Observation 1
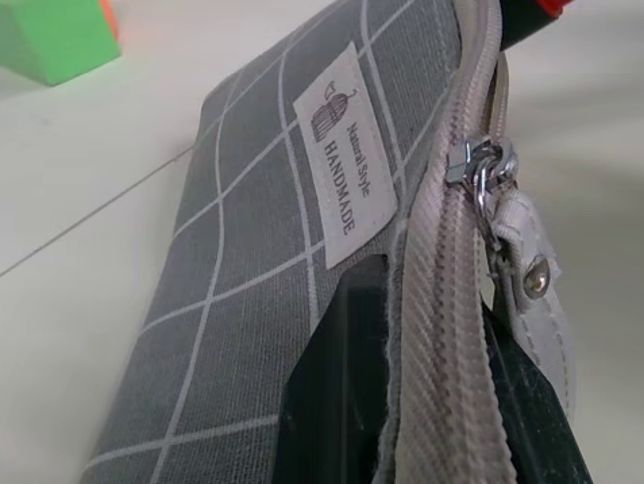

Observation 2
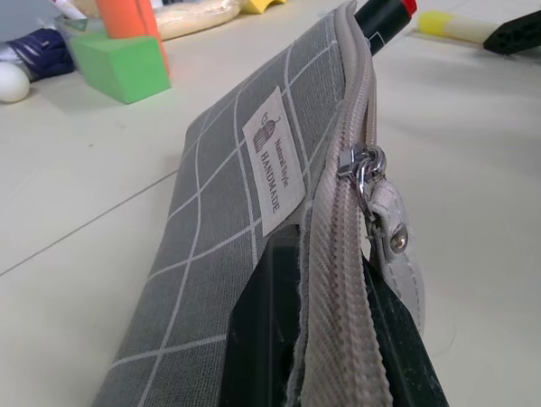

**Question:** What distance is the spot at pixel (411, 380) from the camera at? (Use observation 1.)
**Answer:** Approx. 0.062 meters

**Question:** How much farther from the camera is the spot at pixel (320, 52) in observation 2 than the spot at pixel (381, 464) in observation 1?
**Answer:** 0.067 meters

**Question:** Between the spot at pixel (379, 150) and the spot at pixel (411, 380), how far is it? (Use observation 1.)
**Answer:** Approx. 0.067 meters

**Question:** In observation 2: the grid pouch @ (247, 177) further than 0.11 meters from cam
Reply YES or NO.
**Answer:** YES

